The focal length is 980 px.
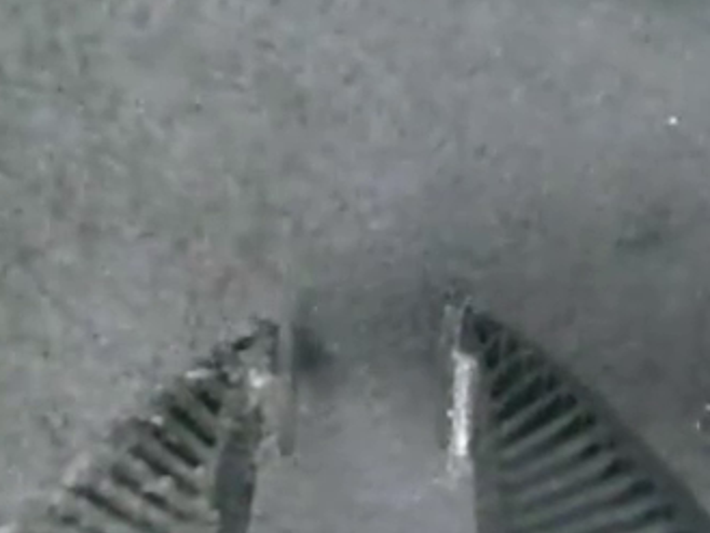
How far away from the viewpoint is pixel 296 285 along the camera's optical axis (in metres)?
0.125

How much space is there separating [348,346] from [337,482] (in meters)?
0.022

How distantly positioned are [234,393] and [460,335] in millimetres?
29

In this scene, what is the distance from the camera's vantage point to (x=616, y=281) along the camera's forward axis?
12.4cm

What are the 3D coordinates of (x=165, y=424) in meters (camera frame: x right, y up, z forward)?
(-0.020, -0.017, 0.105)

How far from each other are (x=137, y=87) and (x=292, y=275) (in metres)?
0.030

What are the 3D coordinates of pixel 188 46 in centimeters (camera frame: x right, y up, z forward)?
(-1.9, 2.5, 11.1)

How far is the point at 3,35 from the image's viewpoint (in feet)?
0.362

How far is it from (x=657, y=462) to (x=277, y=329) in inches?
1.97

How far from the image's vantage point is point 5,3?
10.9cm

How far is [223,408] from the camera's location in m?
0.109

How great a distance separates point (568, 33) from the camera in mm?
110

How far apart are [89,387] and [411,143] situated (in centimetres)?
5.4

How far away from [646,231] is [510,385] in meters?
0.027

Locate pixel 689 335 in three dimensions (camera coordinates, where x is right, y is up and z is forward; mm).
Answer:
(44, -9, 128)

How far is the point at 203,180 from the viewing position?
11.8 cm

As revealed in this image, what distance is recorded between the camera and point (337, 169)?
11.7cm

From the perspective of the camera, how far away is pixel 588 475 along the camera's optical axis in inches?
3.87
